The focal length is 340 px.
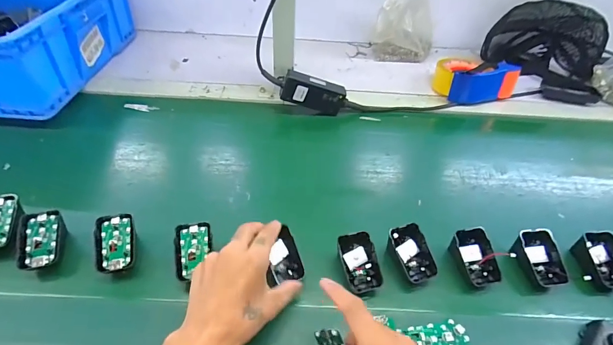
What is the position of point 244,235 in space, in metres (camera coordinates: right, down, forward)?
(-0.064, 0.065, 0.357)

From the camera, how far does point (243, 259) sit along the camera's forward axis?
1.075ft

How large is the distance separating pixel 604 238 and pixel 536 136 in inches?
16.70

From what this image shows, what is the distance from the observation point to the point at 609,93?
0.725 metres

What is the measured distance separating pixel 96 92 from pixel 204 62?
23.1cm

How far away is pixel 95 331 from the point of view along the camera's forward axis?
0.681 meters

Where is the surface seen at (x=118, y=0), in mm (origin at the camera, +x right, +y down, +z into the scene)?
(-431, -394, 788)

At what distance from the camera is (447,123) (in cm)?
70.6

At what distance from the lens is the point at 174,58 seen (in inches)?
31.18

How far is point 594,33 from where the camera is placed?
74.5 cm

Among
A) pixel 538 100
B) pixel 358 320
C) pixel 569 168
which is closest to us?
pixel 358 320

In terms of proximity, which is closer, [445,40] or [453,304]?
[453,304]

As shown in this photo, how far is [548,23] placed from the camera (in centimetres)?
78.6

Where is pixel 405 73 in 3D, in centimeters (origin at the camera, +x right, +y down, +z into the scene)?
(22.4, -22.4, 77.5)

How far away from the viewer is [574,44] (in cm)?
80.5

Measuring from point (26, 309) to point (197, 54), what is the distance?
1.964ft

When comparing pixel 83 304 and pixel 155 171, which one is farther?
pixel 83 304

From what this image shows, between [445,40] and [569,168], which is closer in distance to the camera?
[569,168]

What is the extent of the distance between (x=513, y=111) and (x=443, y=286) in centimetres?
48.7

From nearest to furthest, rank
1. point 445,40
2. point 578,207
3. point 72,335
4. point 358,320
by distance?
point 358,320, point 578,207, point 72,335, point 445,40

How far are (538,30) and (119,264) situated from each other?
0.980 m

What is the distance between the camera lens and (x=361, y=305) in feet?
0.923

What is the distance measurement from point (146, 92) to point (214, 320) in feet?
1.775
